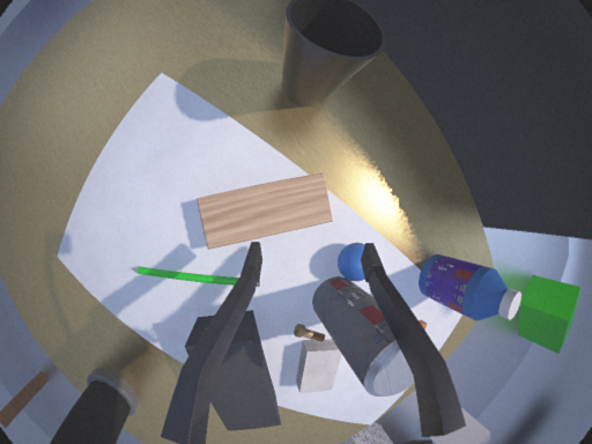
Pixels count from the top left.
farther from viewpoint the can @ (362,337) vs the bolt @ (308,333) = bolt
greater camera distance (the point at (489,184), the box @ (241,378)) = point at (489,184)
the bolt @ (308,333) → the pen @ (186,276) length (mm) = 141
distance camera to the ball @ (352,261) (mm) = 201
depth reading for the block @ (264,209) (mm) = 194
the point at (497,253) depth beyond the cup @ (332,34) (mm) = 1153
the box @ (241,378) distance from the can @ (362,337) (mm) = 120
